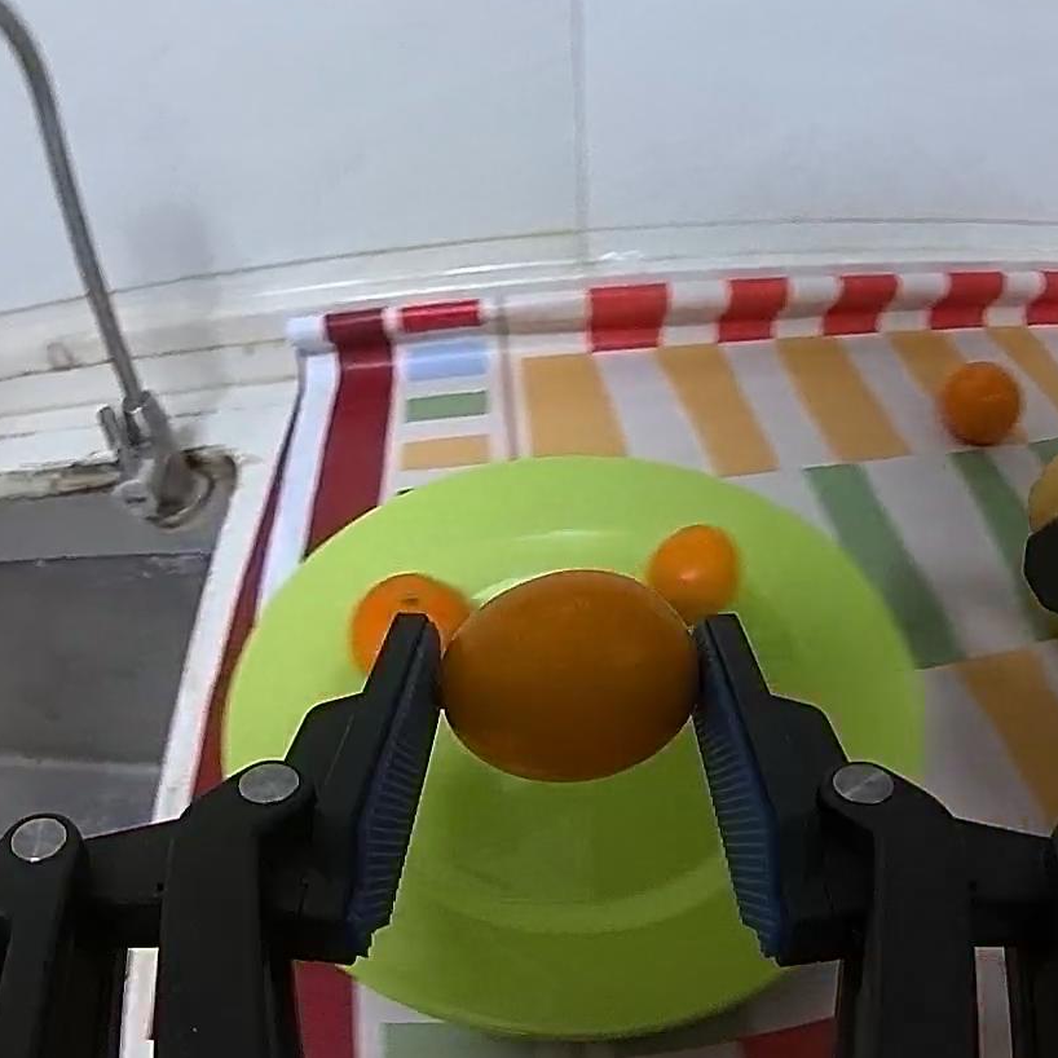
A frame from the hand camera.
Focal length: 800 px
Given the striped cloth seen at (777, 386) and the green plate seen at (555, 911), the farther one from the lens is the striped cloth.
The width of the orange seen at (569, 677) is 3.6 centimeters.
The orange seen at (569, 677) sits 10.3 centimeters from the camera.
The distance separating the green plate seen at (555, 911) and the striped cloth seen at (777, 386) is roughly 28.1 centimeters.
